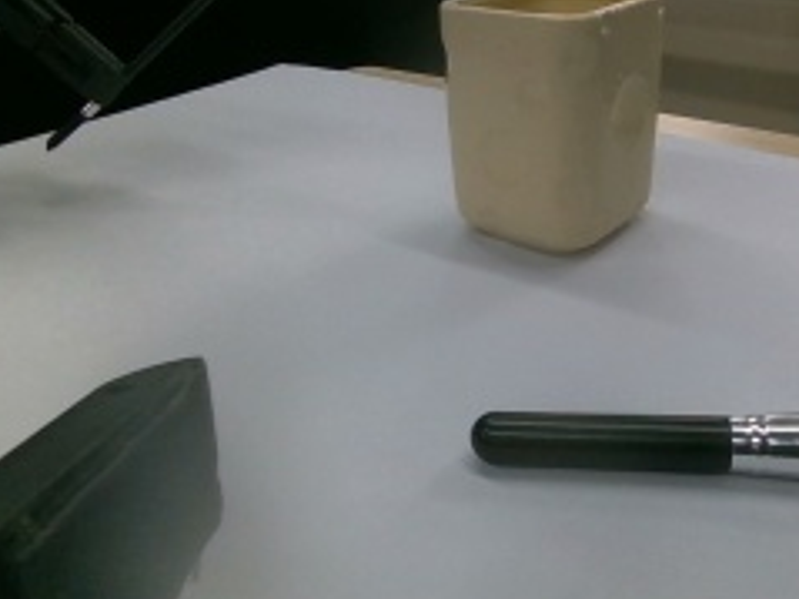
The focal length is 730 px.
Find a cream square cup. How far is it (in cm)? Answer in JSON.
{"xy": [553, 41], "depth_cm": 28.7}
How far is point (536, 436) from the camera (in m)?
0.224
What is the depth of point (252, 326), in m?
0.309
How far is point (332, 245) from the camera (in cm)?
36.8
